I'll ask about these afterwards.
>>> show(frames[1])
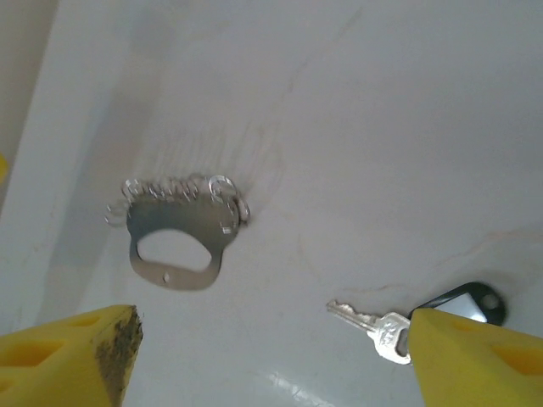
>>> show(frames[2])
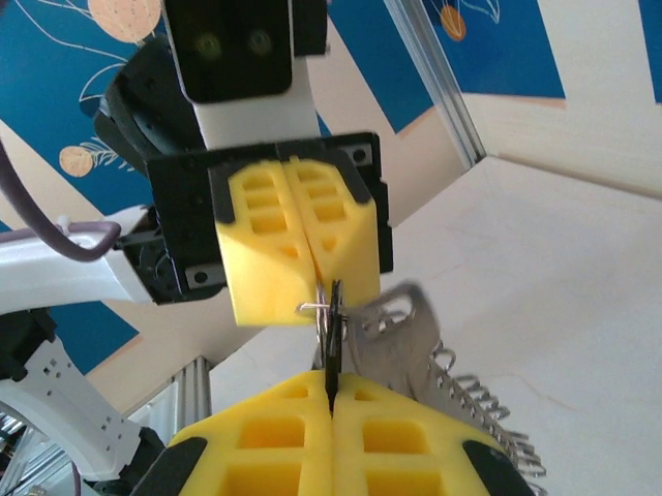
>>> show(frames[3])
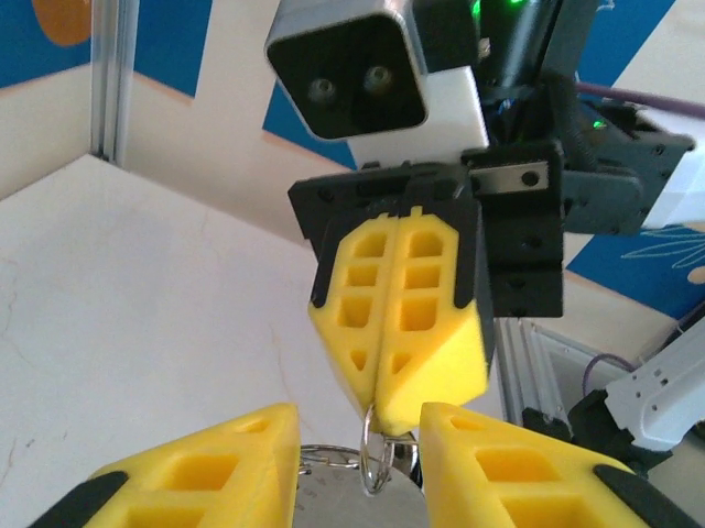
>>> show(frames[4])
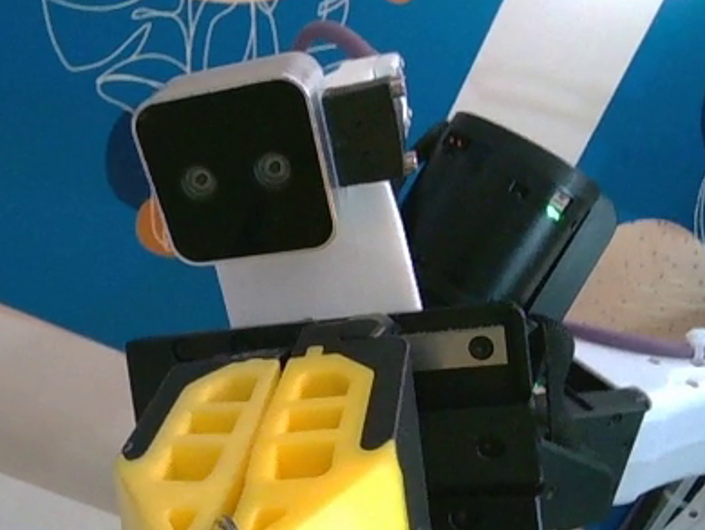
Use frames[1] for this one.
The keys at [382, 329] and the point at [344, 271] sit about 3.8 centimetres from each other.
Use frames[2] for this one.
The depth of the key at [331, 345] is 8.9 centimetres.
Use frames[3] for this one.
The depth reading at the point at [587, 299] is 74.9 centimetres.
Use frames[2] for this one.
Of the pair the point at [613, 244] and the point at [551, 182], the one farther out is the point at [551, 182].
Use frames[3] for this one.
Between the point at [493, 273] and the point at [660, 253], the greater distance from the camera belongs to the point at [660, 253].
